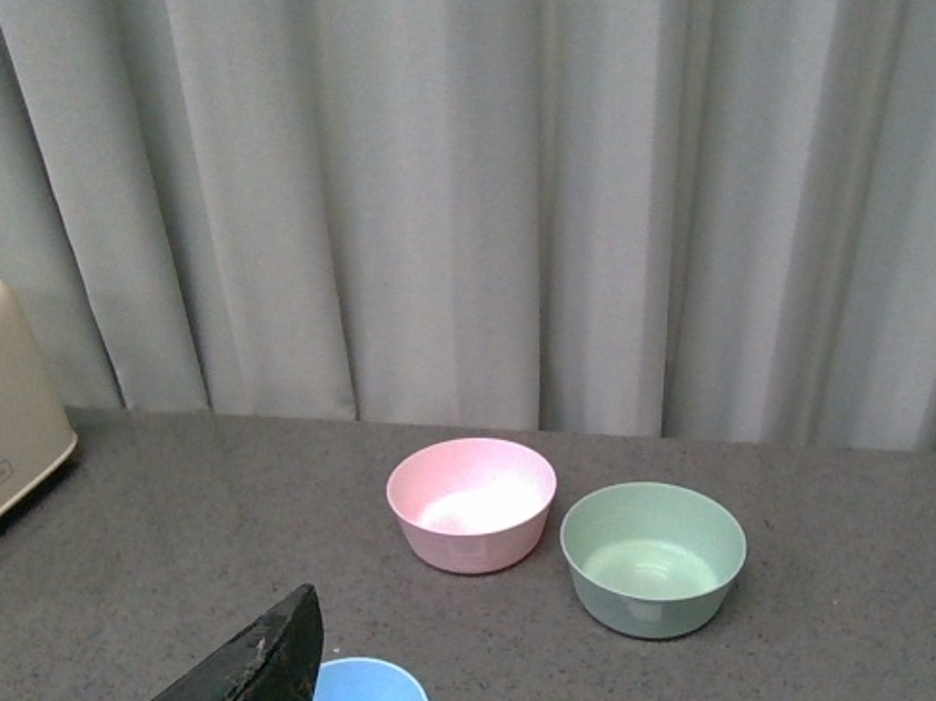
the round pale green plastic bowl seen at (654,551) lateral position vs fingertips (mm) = 60 right
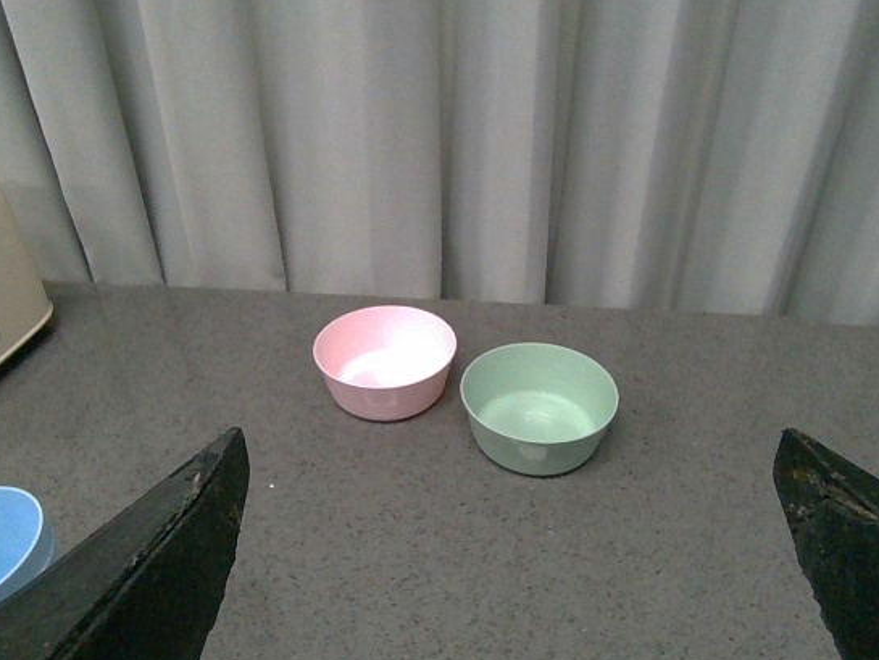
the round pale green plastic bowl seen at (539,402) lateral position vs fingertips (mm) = 68 right
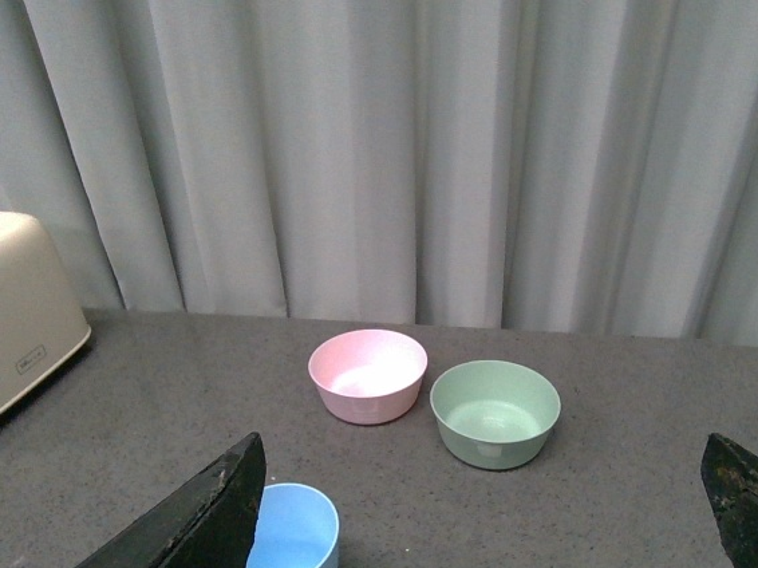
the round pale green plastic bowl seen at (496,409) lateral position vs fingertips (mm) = 58 right
